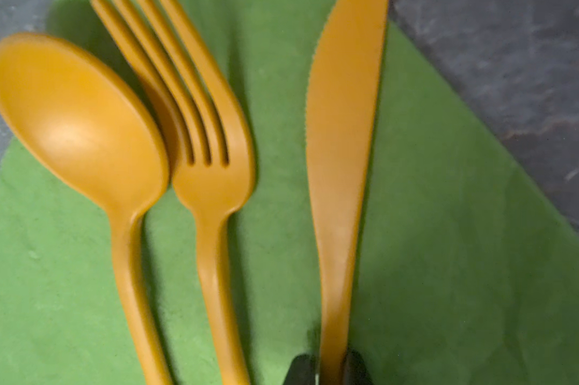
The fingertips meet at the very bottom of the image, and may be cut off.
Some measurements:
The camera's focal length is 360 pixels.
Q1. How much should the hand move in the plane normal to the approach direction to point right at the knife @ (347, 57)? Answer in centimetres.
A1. It's 0.5 cm right and 7.5 cm up in the gripper's frame.

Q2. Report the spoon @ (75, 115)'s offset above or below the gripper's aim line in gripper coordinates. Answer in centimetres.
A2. Shift 6.2 cm up.

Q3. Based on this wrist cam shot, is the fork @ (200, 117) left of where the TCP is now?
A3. yes

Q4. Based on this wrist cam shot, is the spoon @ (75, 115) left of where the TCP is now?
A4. yes

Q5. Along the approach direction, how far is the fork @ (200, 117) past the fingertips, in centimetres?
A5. Roughly 1.7 cm.

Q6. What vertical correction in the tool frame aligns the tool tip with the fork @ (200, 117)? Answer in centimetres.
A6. The up/down move of the end effector in its own frame that lines it up with the fork @ (200, 117) is 6.2 cm up.

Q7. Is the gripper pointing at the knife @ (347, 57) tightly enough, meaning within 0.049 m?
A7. no

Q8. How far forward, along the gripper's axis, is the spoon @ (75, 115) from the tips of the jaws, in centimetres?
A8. 1.6 cm from the fingertips.

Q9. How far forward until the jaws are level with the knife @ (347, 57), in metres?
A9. 0.010 m ahead.

